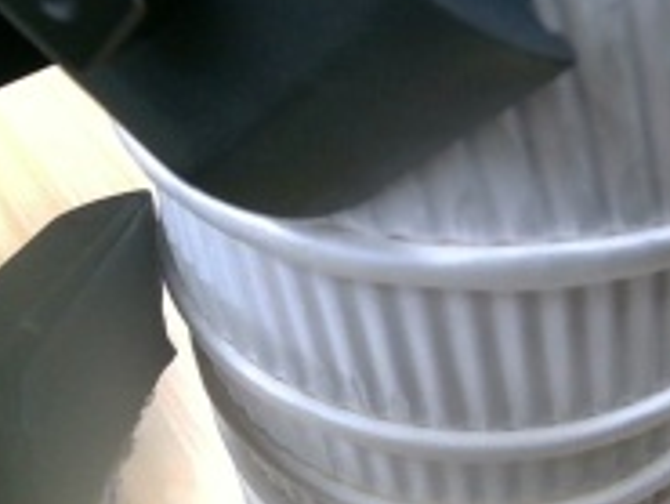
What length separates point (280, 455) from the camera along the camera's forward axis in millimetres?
79

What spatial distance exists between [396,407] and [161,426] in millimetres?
330

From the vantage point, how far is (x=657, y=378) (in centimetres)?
6.4

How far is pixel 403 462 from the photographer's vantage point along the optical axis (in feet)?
0.23

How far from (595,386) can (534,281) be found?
14mm

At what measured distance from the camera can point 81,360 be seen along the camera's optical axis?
76mm

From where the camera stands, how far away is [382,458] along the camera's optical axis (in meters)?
0.07

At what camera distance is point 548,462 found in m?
0.07

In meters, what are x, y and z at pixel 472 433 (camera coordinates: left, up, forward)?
(-0.011, -0.015, 0.065)

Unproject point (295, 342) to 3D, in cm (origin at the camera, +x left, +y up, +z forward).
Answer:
(0.3, -0.7, 6.5)

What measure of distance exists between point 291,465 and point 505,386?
0.03 meters

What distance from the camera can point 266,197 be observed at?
4.9 centimetres

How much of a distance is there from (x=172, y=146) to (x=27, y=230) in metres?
0.46

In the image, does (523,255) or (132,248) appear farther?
(132,248)

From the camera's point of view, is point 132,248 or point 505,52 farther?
point 132,248

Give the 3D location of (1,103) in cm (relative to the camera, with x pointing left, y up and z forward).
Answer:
(23.6, 10.7, 57.0)

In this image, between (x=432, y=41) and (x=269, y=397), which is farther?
(x=269, y=397)

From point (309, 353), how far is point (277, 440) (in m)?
0.02

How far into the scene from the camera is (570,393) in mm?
62

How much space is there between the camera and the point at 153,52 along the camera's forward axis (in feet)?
0.16
